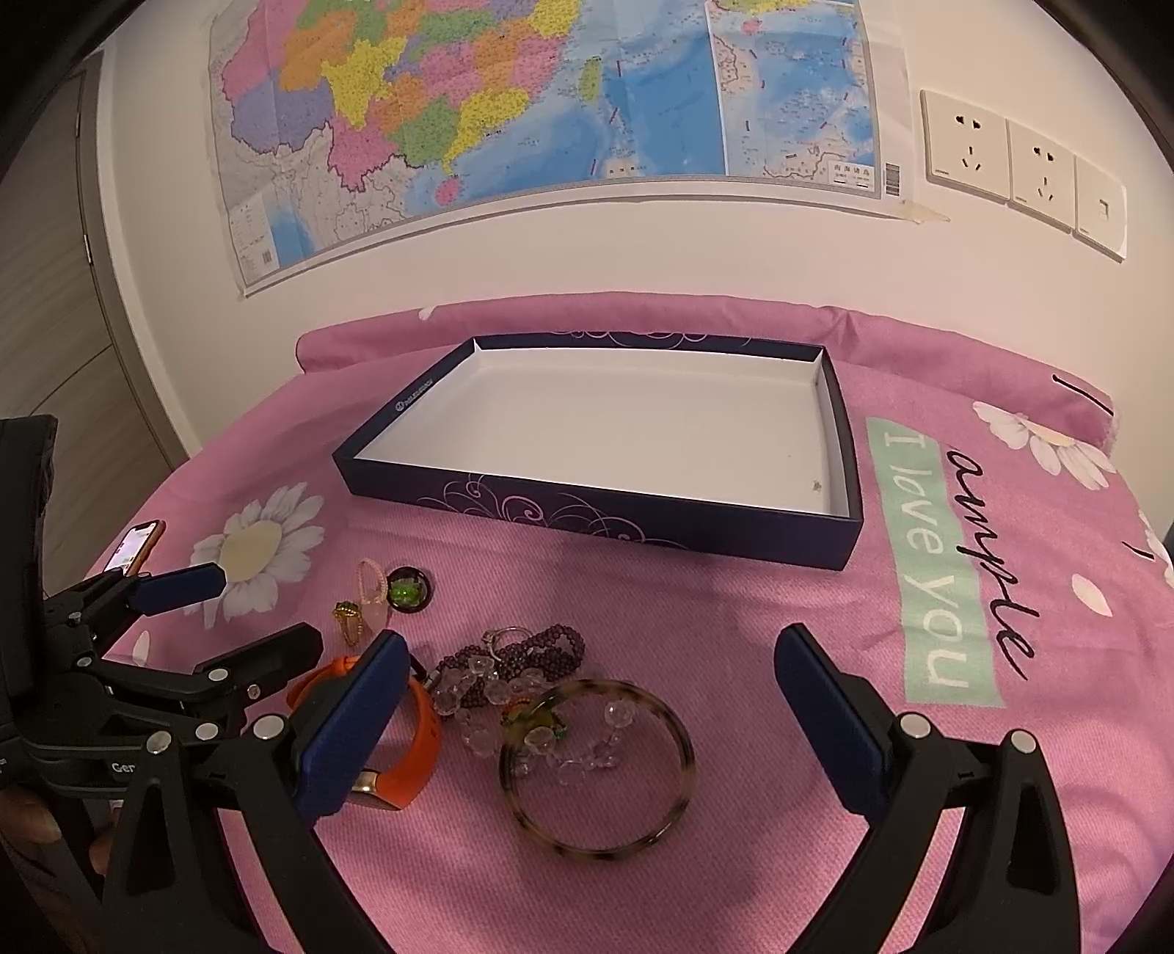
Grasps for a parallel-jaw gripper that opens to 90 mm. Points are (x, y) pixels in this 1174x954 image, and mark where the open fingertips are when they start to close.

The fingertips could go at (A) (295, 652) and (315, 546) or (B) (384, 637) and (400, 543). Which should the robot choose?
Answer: B

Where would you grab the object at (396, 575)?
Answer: [[382, 538], [389, 651]]

